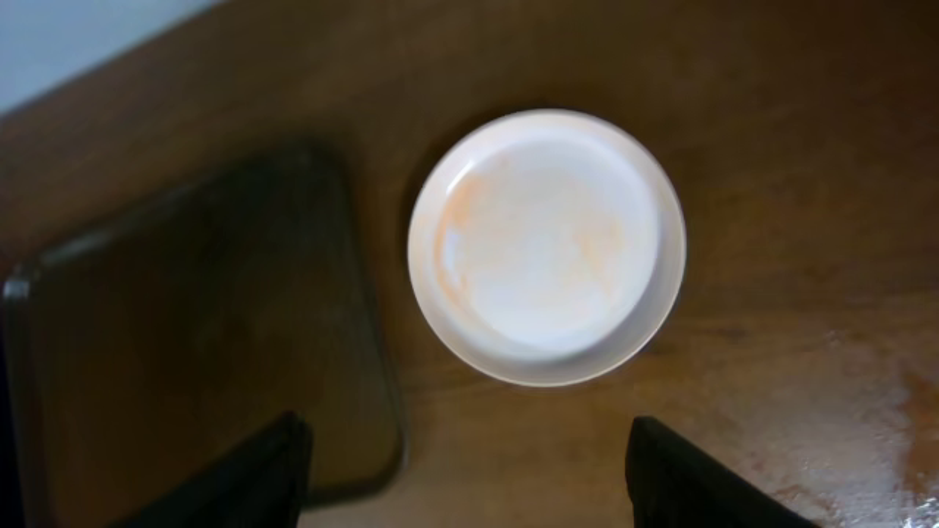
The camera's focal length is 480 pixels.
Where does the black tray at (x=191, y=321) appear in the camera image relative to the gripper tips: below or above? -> above
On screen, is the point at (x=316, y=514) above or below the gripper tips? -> below
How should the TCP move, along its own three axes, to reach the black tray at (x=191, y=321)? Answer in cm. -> left 25.7 cm, down 16.3 cm, forward 30.4 cm
